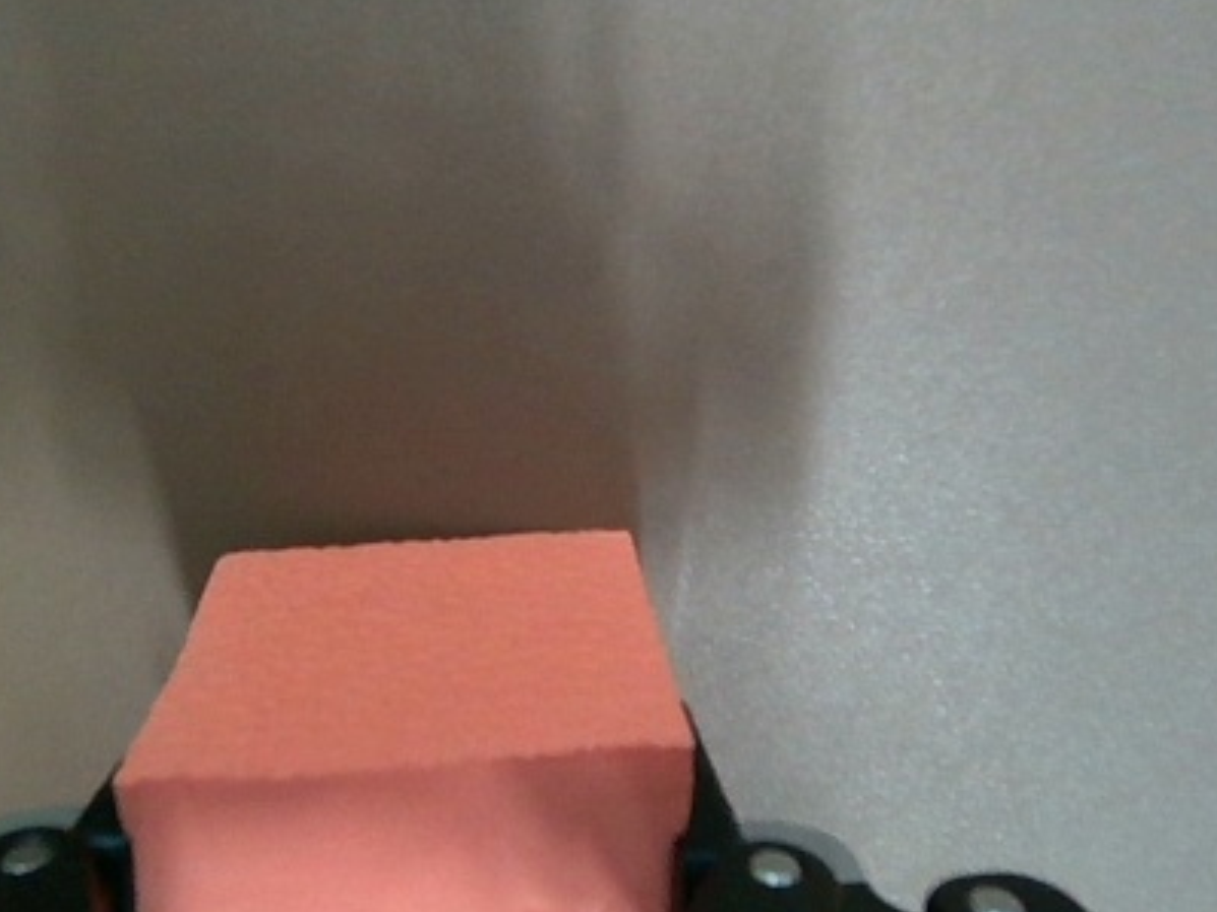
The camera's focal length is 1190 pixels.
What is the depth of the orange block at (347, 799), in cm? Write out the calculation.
Actual size ≈ 5.7 cm
Endpoints: (117, 799), (687, 799)
Size in pixels = 687 − 117 = 570 px
Depth = focal length × actual size ÷ size in pixels = 1190 × 5.7 ÷ 570 = 11.9 cm
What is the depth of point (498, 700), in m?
0.13
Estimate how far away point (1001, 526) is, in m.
0.16
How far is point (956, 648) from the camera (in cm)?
17.0
